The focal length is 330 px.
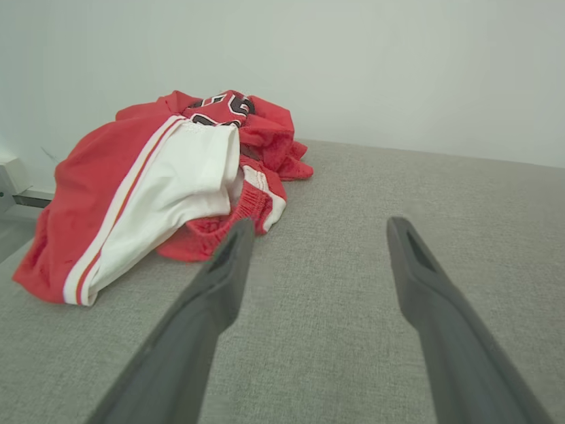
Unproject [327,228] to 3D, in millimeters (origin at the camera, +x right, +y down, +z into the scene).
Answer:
(40, 15, 292)

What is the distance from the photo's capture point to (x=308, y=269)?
9.98 inches

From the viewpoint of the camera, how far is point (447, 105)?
22.37 inches

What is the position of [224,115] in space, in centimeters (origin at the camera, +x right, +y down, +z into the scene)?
(-5.6, -9.4, 33.0)

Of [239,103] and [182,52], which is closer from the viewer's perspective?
[239,103]

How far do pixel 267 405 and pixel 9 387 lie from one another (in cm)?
15.5

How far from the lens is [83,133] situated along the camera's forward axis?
786mm

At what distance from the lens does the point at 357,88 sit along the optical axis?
593 millimetres

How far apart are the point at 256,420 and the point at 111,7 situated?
2.393 feet

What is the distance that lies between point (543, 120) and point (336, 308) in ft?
1.898

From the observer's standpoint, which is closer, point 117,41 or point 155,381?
point 155,381

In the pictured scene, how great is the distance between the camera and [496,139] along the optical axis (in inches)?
22.62

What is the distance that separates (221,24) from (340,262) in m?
0.526

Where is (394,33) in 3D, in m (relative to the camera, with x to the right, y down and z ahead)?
(0.186, -0.299, 0.535)

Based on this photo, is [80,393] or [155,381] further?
[80,393]

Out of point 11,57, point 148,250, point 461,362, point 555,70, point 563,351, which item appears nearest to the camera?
point 461,362

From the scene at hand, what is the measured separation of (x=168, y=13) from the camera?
1.998 feet

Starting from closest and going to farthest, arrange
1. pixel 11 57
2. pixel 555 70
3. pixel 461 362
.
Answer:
pixel 461 362
pixel 555 70
pixel 11 57

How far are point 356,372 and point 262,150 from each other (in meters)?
0.229

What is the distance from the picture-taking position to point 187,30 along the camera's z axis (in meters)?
0.616

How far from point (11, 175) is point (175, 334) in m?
1.015

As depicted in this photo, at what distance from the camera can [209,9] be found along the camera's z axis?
1.931 ft

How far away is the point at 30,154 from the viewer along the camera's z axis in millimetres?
851
